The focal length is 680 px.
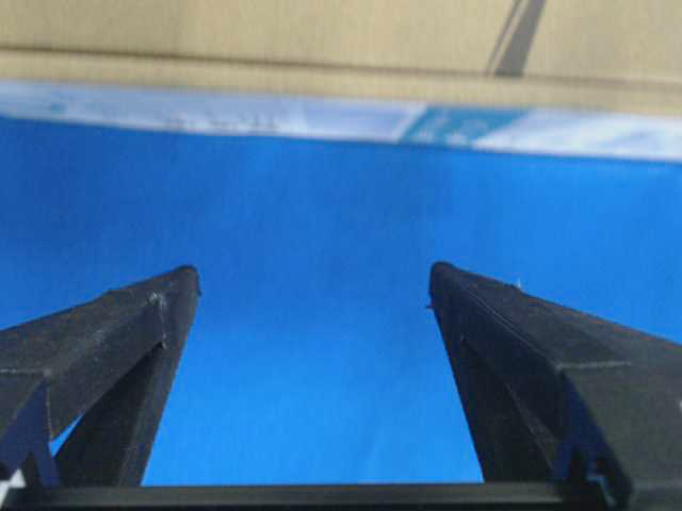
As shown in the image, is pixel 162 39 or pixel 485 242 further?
pixel 485 242

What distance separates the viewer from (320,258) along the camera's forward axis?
0.215 metres

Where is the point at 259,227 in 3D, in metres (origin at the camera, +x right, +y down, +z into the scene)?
(-0.022, -0.008, 0.214)

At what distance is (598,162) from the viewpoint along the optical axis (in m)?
0.210

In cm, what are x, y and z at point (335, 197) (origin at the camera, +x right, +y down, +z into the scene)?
(0.2, -1.7, 21.4)

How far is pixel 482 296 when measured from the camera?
0.123 metres

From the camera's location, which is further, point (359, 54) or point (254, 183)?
point (254, 183)

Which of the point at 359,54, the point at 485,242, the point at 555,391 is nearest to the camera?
the point at 555,391

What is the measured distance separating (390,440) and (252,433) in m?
0.044

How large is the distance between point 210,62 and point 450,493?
0.095 meters

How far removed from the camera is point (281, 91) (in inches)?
5.33

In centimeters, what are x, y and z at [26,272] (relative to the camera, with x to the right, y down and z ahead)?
(-9.5, 0.7, 21.3)

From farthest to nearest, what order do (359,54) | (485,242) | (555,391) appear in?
(485,242), (359,54), (555,391)

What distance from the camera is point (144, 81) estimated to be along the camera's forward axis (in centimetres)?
13.6

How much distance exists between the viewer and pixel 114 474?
0.378ft

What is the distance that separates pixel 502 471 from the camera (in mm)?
121

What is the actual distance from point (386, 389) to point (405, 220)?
5.4 cm

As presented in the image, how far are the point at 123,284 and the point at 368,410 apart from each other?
0.286 ft

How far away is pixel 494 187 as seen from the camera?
21.2cm

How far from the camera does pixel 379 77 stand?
13.3 cm

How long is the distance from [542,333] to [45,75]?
0.350 feet

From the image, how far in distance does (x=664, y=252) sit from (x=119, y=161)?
173 mm
